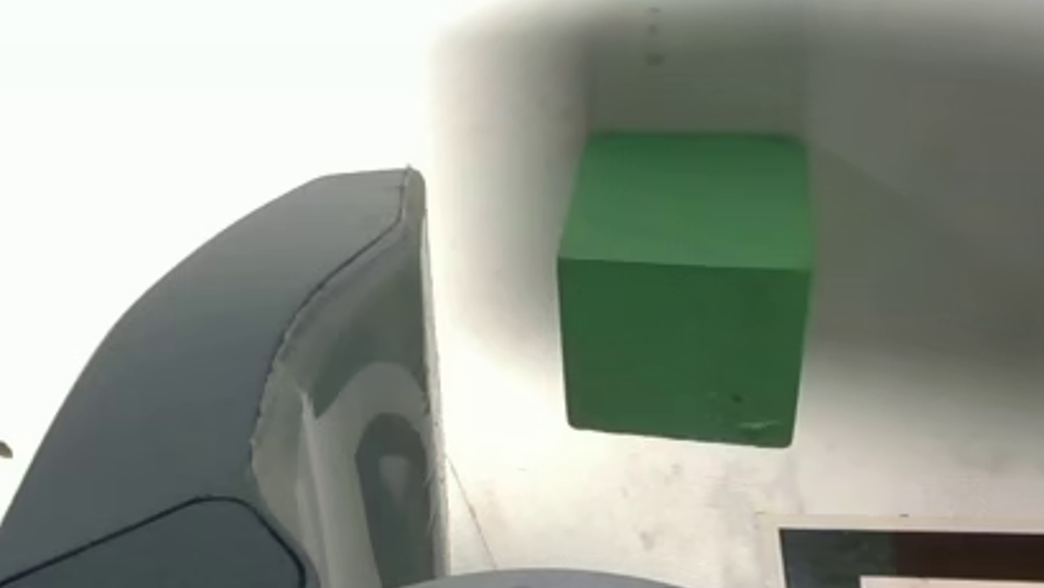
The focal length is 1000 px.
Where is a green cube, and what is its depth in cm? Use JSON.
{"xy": [683, 263], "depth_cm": 15.6}
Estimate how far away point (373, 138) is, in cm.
20.4
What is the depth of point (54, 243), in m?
0.25
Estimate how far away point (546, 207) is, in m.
0.20
